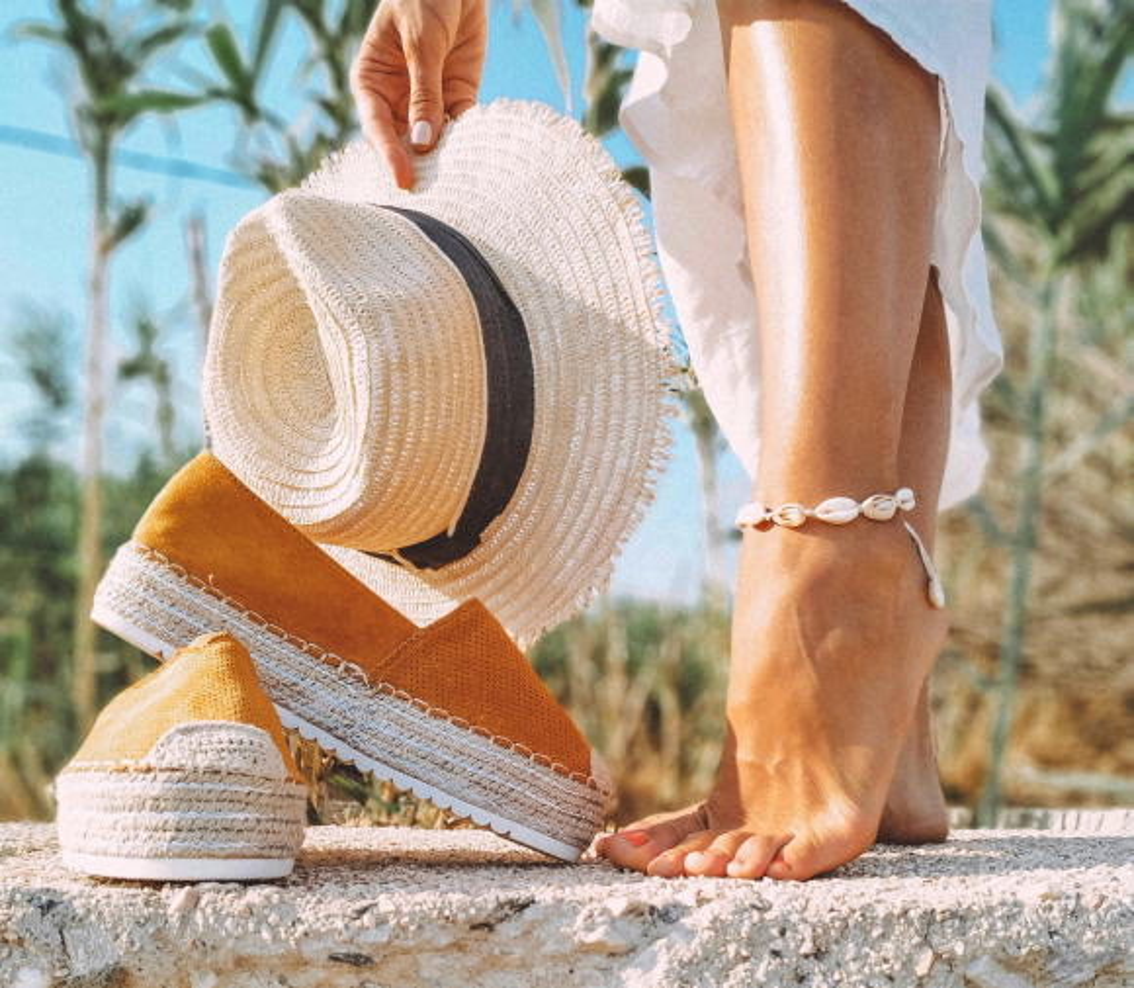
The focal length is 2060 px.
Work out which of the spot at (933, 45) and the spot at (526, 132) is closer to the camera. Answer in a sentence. The spot at (933, 45) is nearer the lens.
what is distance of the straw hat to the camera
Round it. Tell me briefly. Somewhere near 102 centimeters.
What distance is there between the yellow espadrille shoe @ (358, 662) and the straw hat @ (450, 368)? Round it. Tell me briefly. Roughly 16 centimeters in a straight line.
